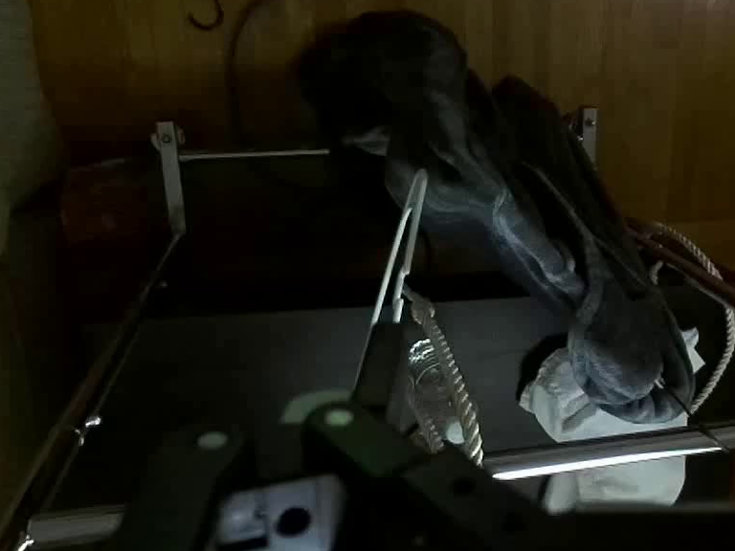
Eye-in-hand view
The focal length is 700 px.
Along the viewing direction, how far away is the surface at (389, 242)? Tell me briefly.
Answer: Close to 52.0 inches.
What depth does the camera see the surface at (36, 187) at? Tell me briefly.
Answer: About 43.7 inches from the camera.
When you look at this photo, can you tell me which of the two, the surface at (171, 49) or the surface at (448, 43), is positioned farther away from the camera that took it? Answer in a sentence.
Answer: The surface at (171, 49) lies farther out.
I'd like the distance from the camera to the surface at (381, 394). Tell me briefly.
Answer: About 5.0 inches.
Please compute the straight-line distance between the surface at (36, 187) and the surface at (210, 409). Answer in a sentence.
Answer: It's about 17.9 inches.
